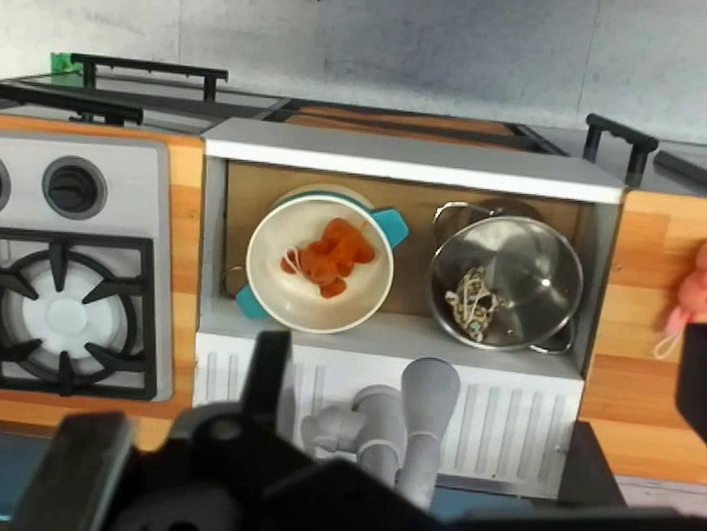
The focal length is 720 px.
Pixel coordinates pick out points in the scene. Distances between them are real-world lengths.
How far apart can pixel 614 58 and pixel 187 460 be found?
1082mm

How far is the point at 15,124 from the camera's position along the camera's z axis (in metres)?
0.569

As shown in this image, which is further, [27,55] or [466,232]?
[27,55]

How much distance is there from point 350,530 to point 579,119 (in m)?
1.085

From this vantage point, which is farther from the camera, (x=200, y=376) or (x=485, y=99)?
(x=485, y=99)

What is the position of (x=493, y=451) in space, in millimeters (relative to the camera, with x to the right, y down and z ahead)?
(122, 161, 614)

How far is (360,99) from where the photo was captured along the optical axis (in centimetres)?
110.1

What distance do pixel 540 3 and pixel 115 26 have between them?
63.8 cm

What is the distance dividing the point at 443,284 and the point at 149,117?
30.5cm

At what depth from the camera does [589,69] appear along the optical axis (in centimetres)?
106.2

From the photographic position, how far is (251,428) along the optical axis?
4.44 inches

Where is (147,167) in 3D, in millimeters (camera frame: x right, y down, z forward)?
(-160, -76, 561)

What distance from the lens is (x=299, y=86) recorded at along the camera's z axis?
3.624ft

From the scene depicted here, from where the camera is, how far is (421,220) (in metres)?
0.646

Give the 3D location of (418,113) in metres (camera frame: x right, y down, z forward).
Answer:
(0.097, -0.224, 1.056)

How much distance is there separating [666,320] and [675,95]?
2.043 ft

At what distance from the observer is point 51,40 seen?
1119 millimetres

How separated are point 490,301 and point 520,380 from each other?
0.250ft

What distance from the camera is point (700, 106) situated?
41.92 inches

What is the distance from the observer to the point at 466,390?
1.964 feet
